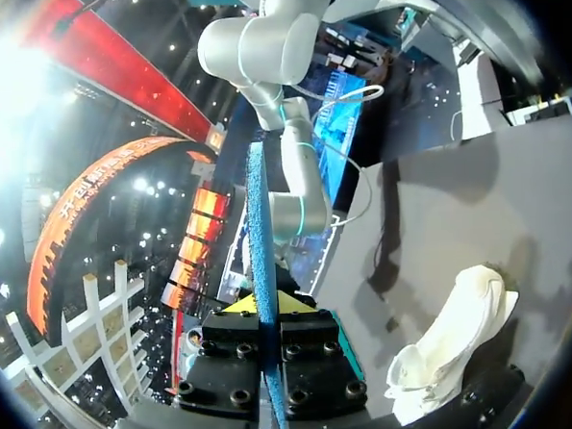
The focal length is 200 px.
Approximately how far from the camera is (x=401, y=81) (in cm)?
202.0

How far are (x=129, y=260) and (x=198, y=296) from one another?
98.98 inches

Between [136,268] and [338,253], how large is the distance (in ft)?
20.115

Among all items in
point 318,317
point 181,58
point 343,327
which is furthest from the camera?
point 181,58

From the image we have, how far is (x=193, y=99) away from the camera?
16.142 ft

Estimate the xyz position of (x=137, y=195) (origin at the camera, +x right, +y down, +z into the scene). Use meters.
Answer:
(-3.730, -0.488, 4.154)

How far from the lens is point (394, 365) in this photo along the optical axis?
0.162m

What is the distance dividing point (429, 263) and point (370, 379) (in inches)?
12.26

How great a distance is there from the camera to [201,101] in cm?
522.5

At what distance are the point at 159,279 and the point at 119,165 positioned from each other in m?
4.122

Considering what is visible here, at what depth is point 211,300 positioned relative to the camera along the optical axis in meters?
5.822

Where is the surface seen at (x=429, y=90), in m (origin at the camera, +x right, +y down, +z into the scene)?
(1.480, -1.261, 1.402)

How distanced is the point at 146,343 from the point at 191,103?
27.710ft

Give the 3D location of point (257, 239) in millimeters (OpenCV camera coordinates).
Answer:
(-13, 11, 88)

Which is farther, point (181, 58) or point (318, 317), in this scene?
point (181, 58)

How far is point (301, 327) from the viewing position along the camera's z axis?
0.256 feet

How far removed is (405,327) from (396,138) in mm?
2279

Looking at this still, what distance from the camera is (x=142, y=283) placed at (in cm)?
479.4

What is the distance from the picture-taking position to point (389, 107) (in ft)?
7.591

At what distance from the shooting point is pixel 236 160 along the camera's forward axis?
7.029 feet

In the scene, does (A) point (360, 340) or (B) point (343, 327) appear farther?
(B) point (343, 327)

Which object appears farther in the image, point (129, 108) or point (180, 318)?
point (180, 318)

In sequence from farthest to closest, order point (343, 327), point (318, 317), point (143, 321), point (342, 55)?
1. point (143, 321)
2. point (342, 55)
3. point (343, 327)
4. point (318, 317)
